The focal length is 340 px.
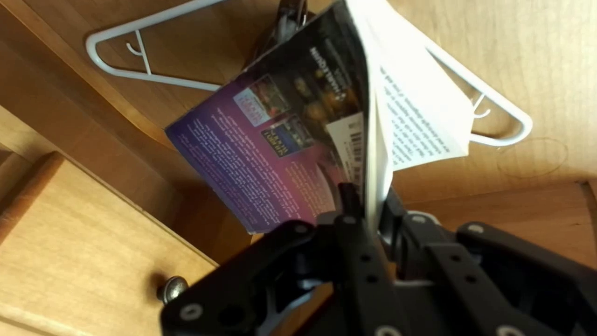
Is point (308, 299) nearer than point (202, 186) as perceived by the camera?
Yes

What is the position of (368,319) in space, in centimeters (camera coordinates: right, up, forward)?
(1.4, -3.2, 7.2)

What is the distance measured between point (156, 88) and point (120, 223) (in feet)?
0.609

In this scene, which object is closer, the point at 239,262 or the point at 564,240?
the point at 239,262

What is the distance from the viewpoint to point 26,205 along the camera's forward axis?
0.174m

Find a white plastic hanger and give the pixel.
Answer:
[168,80]

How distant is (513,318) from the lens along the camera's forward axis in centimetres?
7.3

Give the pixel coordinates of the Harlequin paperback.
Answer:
(275, 150)

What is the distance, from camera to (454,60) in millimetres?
275

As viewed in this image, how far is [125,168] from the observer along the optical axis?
405 millimetres

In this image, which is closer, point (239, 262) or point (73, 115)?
point (239, 262)

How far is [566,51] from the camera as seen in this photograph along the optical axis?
261mm

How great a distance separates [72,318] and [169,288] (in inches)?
2.18

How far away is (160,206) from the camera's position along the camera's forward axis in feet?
1.434

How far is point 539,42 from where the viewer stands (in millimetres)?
259

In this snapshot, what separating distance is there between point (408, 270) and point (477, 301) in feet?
0.144

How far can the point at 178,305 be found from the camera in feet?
0.279

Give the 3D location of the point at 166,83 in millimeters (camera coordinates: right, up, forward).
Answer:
(-136, 87, 347)
